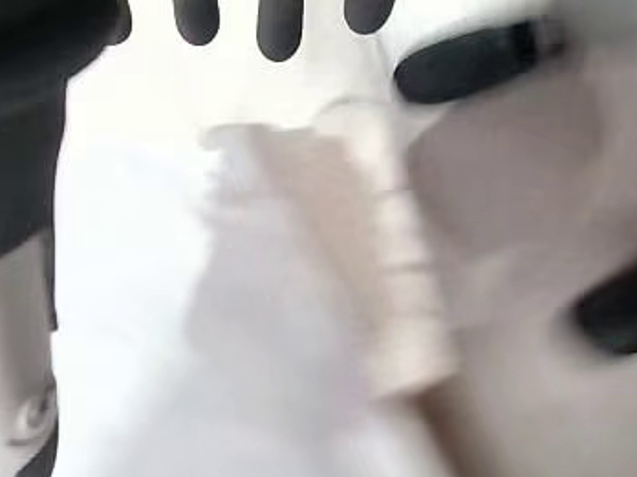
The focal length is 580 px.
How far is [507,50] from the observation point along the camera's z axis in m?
0.584

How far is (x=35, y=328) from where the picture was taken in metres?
0.069

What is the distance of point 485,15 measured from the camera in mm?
627

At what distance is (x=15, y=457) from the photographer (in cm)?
7.5

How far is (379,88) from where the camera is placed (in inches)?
24.07

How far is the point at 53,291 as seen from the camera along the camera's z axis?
7.2cm

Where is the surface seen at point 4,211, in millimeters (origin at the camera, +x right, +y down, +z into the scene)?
(-34, -3, 58)

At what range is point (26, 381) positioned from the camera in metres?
0.071

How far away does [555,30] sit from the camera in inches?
23.99

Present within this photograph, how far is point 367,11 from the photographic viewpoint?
16.6 centimetres
